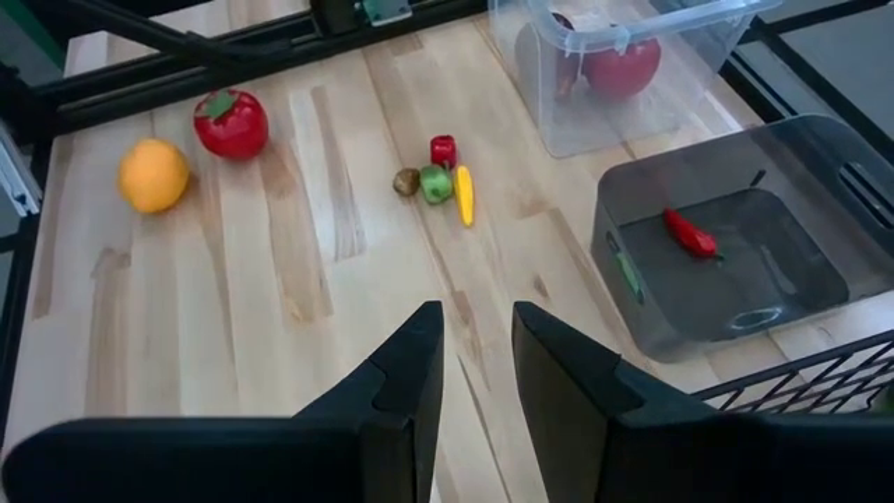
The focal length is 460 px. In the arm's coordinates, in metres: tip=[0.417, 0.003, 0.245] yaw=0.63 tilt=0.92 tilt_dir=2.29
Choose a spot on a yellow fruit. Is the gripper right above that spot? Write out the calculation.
Yellow fruit: at (154, 172)
Going straight down, the gripper lands at: (503, 459)
Offset right in the image ≈ -0.308 m
Offset up in the image ≈ 0.242 m
Image right, in the arm's axes = (cos(yaw), sin(yaw)) = (cos(0.63), sin(0.63)) = (0.808, 0.589)
Image up, in the arm's axes = (-sin(yaw), cos(yaw)) = (-0.589, 0.808)
Move = offset right × image right + offset up × image up = -0.308 × (0.808, 0.589) + 0.242 × (-0.589, 0.808) = (-0.391, 0.014) m
Target = tip + move = (0.417, 0.003) + (-0.391, 0.014) = (0.026, 0.017) m
Distance to move = √((-0.391)² + 0.014²) = 0.391 m
Lined up (within 0.02 m)? 0.391 ≥ 0.02, so no
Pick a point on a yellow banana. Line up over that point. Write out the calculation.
Yellow banana: at (464, 187)
Going straight down, the gripper lands at: (503, 459)
Offset right in the image ≈ -0.020 m
Offset up in the image ≈ 0.225 m
Image right, in the arm's axes = (cos(yaw), sin(yaw)) = (cos(0.63), sin(0.63)) = (0.808, 0.589)
Image up, in the arm's axes = (-sin(yaw), cos(yaw)) = (-0.589, 0.808)
Move = offset right × image right + offset up × image up = -0.020 × (0.808, 0.589) + 0.225 × (-0.589, 0.808) = (-0.149, 0.170) m
Target = tip + move = (0.417, 0.003) + (-0.149, 0.170) = (0.268, 0.173) m
Distance to move = √((-0.149)² + 0.170²) = 0.226 m
Lined up to begin with (within 0.02 m)? 0.226 ≥ 0.02, so no
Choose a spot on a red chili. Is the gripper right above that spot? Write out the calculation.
Red chili: at (700, 243)
Going straight down, the gripper lands at: (503, 459)
Offset right in the image ≈ 0.170 m
Offset up in the image ≈ 0.156 m
Image right, in the arm's axes = (cos(yaw), sin(yaw)) = (cos(0.63), sin(0.63)) = (0.808, 0.589)
Image up, in the arm's axes = (-sin(yaw), cos(yaw)) = (-0.589, 0.808)
Move = offset right × image right + offset up × image up = 0.170 × (0.808, 0.589) + 0.156 × (-0.589, 0.808) = (0.045, 0.226) m
Target = tip + move = (0.417, 0.003) + (0.045, 0.226) = (0.462, 0.229) m
Distance to move = √(0.045² + 0.226²) = 0.230 m
Lined up (within 0.02 m)? 0.230 ≥ 0.02, so no
